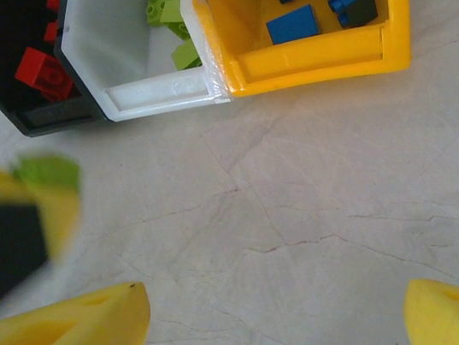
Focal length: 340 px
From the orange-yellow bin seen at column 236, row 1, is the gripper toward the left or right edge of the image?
right
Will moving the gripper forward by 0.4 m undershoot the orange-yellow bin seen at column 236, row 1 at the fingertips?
no
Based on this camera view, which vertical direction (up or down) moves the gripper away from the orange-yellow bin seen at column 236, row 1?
down
